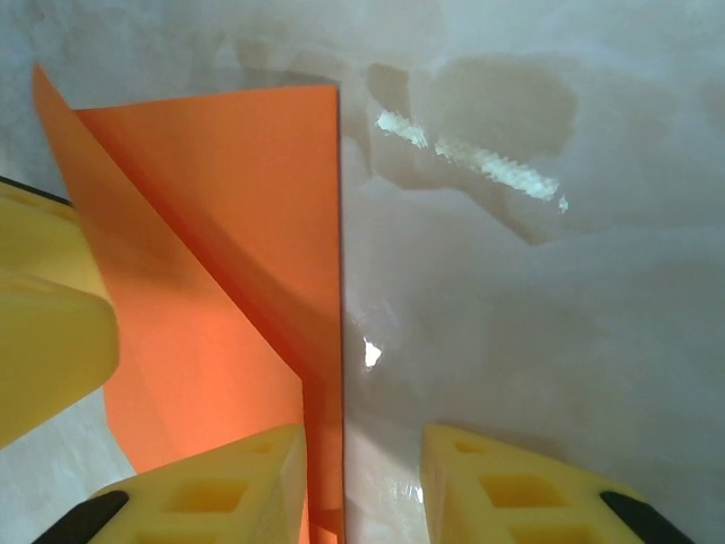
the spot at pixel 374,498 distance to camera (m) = 0.102
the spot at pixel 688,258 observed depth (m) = 0.065
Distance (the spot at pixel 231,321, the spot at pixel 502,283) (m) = 0.067
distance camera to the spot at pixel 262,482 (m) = 0.067
